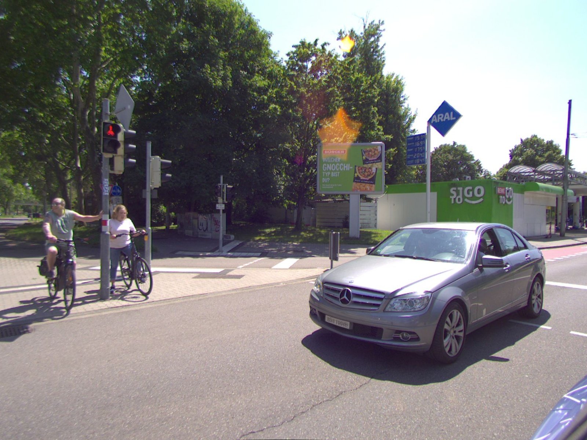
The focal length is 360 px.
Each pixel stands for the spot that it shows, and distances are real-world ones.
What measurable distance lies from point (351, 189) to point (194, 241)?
9.27 metres

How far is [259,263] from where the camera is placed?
11877mm

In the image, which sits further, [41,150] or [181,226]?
[41,150]

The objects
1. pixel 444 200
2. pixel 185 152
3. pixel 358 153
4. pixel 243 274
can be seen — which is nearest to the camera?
pixel 243 274

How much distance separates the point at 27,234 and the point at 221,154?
46.7ft

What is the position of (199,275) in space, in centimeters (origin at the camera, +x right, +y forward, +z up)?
(-240, 920, -137)

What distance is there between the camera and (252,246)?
1805 cm

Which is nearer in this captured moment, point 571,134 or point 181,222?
point 181,222

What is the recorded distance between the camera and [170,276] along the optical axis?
915 cm

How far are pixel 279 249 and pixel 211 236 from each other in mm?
5630

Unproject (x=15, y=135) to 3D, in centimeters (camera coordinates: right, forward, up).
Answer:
(-3235, 4140, 949)

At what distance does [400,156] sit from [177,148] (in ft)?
87.3

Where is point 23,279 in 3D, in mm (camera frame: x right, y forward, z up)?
(-6480, 8569, -1370)

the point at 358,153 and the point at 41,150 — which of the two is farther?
the point at 41,150

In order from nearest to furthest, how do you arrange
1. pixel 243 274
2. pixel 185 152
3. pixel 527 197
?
pixel 243 274
pixel 185 152
pixel 527 197

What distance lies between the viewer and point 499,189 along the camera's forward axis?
76.0 feet

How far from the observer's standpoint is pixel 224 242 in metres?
19.1

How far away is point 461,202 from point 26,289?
78.6 feet

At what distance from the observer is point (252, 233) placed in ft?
76.2

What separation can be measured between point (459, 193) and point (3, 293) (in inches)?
961

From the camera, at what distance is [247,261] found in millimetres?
12809

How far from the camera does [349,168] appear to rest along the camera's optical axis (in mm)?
21038

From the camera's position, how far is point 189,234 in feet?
75.0
